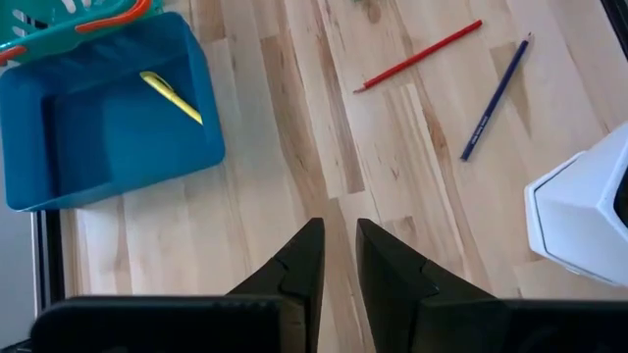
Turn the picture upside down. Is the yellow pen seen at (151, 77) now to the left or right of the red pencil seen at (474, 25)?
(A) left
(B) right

B

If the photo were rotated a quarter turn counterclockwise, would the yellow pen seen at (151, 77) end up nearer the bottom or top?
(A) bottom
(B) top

A

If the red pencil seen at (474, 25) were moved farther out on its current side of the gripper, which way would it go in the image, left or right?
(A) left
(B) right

B

